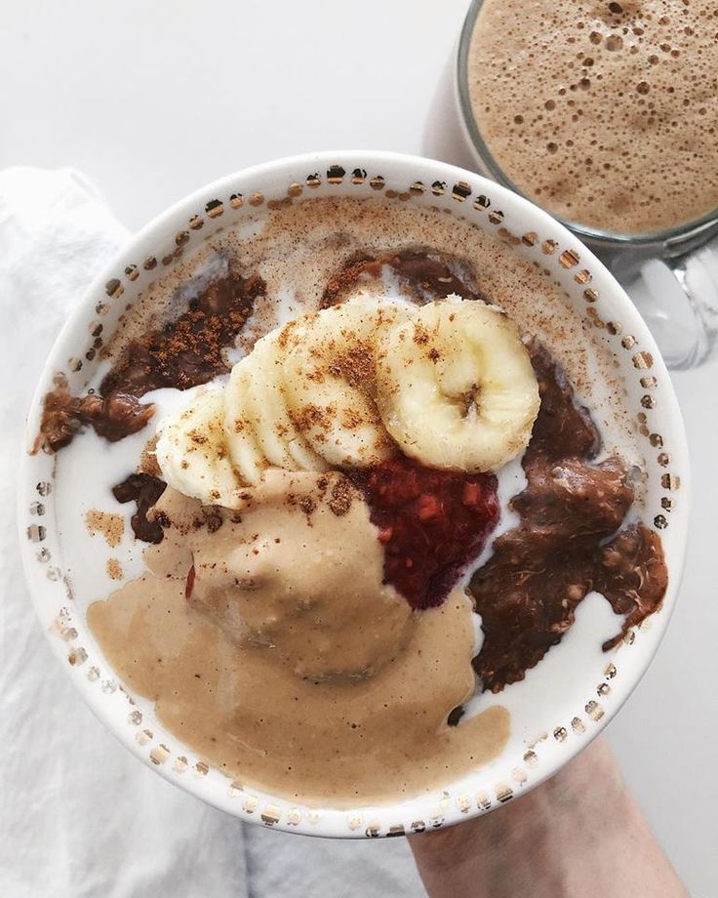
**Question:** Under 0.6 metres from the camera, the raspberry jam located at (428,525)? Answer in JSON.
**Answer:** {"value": true}

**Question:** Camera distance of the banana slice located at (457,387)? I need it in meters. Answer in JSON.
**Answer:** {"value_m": 0.306}

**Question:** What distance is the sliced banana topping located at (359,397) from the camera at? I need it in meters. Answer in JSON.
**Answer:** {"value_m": 0.305}

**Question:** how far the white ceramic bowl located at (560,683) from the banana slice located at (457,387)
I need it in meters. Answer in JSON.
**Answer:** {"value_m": 0.070}

